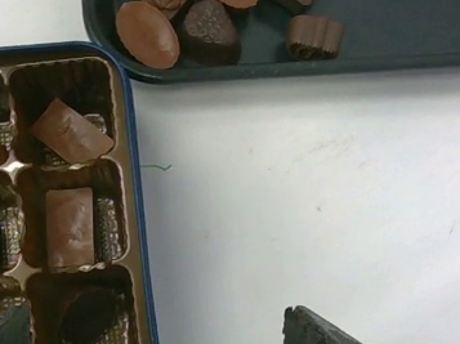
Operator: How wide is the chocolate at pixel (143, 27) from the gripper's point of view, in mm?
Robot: About 25 millimeters.
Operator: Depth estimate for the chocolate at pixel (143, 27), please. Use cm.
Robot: The camera is 26.8 centimeters from the chocolate at pixel (143, 27).
